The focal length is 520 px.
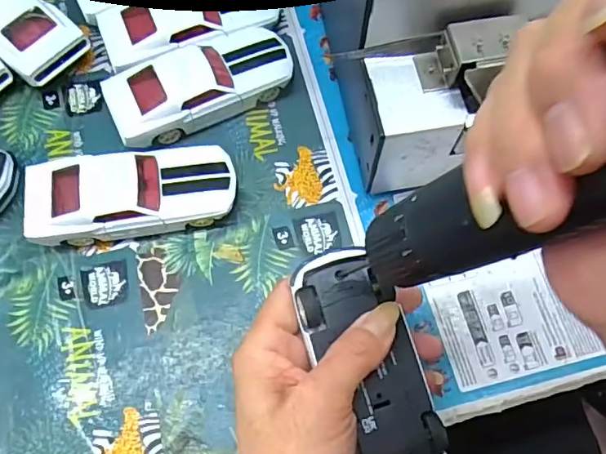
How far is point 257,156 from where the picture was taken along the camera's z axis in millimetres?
366

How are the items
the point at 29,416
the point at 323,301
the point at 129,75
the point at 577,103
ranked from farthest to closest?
the point at 129,75
the point at 29,416
the point at 323,301
the point at 577,103

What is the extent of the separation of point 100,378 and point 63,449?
42mm

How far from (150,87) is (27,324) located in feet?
0.56

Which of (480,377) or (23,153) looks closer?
(480,377)

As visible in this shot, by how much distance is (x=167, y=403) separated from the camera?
1.006ft

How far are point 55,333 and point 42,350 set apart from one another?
12 millimetres

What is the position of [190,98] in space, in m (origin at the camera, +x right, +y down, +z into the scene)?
(-0.074, -0.085, 0.345)

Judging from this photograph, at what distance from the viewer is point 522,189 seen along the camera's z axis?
0.418ft

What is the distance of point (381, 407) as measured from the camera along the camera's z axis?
0.26m

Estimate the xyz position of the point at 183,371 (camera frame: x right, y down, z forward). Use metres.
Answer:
(-0.072, 0.087, 0.313)

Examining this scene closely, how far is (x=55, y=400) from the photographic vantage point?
0.31m

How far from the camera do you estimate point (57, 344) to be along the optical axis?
318mm

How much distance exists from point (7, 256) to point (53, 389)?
93mm

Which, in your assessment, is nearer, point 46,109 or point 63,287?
point 63,287

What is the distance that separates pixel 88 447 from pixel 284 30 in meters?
0.32

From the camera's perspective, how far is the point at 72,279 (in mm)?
333

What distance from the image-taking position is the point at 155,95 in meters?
0.35

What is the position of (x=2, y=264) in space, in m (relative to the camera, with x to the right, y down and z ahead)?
(-0.193, 0.024, 0.335)

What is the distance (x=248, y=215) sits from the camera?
350 mm

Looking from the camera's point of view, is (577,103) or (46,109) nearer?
(577,103)

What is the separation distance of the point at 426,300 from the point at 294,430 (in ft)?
0.46

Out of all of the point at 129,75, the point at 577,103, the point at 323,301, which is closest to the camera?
the point at 577,103
